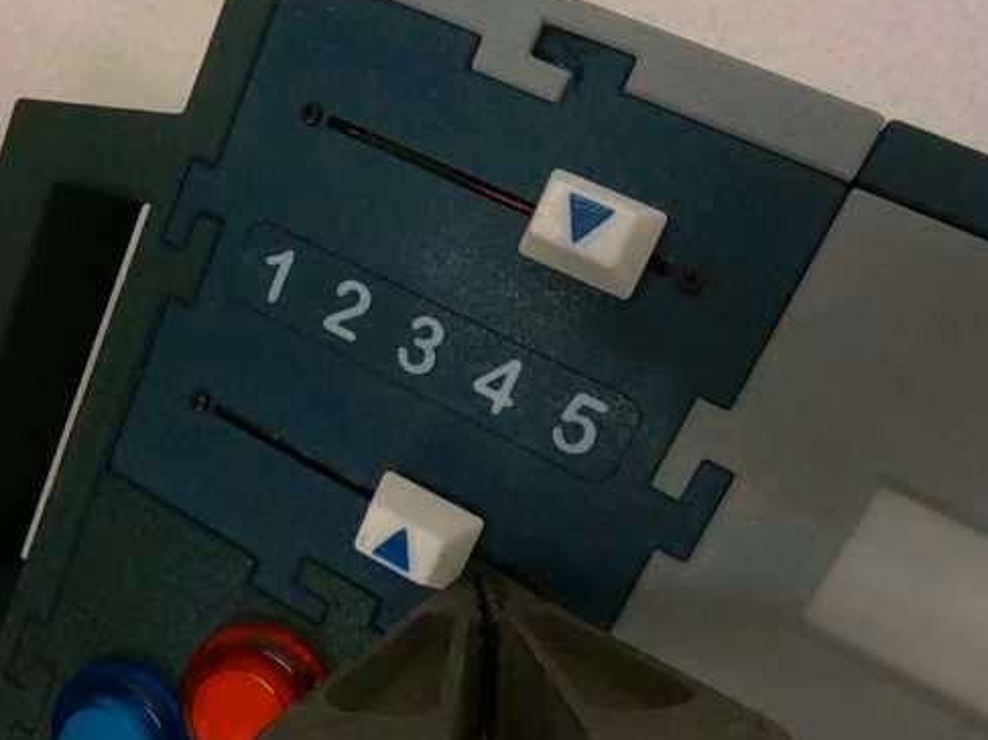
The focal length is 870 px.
the bottom slider at (x=417, y=533) - width - 18 millimetres
estimated 3D distance, the twin white slider at (x=590, y=234) to the bottom slider at (x=417, y=533) - 54 millimetres
